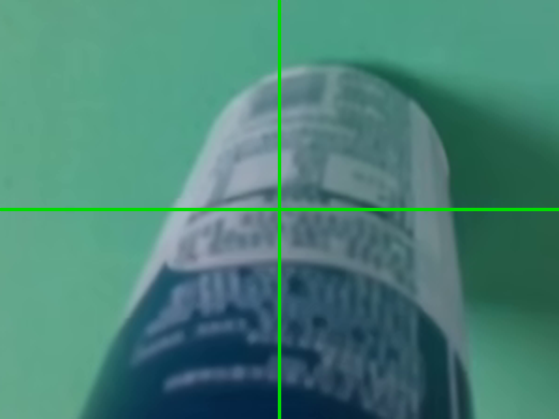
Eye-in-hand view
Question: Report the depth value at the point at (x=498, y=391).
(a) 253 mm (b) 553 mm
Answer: (a) 253 mm

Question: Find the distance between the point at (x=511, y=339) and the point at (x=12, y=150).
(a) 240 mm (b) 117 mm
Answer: (b) 117 mm

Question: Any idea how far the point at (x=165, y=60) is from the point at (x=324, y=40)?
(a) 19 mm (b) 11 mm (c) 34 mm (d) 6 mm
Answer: (c) 34 mm

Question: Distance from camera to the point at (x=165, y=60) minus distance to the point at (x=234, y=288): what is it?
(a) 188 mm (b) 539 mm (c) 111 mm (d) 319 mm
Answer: (c) 111 mm

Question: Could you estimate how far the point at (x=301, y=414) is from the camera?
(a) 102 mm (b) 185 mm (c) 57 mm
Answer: (a) 102 mm

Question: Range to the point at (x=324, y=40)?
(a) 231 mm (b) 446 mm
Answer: (a) 231 mm

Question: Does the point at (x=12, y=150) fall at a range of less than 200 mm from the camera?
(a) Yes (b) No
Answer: (b) No

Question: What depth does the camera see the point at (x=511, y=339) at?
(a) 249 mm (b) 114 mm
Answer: (a) 249 mm

